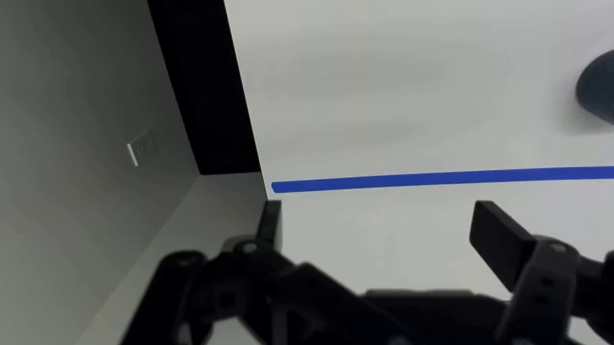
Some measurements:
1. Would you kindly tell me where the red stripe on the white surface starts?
The stripe is actually blue, not red.
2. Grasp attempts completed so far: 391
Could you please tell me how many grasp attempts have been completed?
391 grasp attempts.
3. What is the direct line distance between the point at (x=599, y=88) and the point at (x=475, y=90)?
about 6.0 inches
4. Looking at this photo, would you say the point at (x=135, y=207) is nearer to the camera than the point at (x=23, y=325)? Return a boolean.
false
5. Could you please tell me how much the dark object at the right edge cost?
I'm sorry, but the price of that object can't be told from the photo.
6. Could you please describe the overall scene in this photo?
The view looks onto a plain white surface with a strip of blue running across it and a dark rounded object partly visible at the right edge. Black gripper fingers reach in from the bottom of the frame. On the left there is a grey area with what looks like a wall outlet, next to a black strip.
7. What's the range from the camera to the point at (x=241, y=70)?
about 21.2 inches
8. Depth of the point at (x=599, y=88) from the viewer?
about 18.6 inches
